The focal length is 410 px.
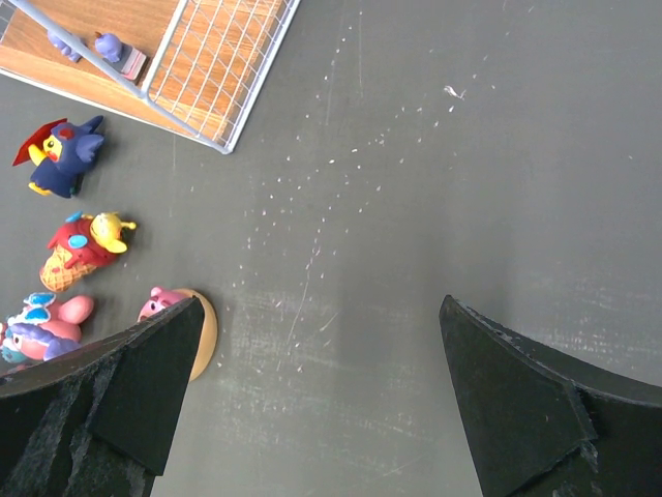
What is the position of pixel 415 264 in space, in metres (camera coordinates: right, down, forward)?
(0.047, 0.007, 0.228)

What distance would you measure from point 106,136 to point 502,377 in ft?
1.146

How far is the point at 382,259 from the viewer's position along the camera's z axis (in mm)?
235

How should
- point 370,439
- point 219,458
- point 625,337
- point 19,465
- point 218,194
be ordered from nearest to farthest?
point 19,465
point 625,337
point 370,439
point 219,458
point 218,194

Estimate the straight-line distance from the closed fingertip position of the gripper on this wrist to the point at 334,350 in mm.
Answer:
95

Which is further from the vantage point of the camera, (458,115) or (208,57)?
(208,57)

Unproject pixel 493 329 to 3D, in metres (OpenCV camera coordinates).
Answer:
(0.045, 0.021, 0.111)

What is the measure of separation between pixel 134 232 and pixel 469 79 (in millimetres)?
254

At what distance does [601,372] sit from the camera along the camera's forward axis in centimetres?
8.4

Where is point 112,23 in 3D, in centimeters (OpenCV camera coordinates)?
(-18.1, -18.9, 33.1)

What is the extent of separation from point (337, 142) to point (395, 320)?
116 mm

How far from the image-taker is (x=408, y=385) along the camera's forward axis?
21.9cm

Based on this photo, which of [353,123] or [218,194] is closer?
[353,123]

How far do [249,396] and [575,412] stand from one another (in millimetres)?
214

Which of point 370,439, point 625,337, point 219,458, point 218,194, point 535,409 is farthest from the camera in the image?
point 218,194

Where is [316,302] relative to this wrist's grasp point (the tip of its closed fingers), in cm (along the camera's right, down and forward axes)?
(-0.5, 1.0, 9.6)

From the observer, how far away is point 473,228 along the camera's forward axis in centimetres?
21.9

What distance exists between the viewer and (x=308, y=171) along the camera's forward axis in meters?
0.260

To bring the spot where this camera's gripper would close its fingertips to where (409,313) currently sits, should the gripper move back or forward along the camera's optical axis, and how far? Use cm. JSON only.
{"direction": "forward", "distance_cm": 7.6}

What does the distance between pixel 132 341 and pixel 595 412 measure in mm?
99

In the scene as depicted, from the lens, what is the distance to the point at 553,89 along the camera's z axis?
0.215 meters

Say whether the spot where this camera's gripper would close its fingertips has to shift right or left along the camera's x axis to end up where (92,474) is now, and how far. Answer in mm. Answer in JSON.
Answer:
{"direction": "left", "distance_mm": 45}

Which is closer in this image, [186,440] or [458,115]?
[458,115]

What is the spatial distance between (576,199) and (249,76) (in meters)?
0.217

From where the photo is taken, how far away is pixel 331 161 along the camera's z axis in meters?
0.256

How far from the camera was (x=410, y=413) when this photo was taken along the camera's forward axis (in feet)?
0.711

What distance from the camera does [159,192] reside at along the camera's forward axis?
0.302 m
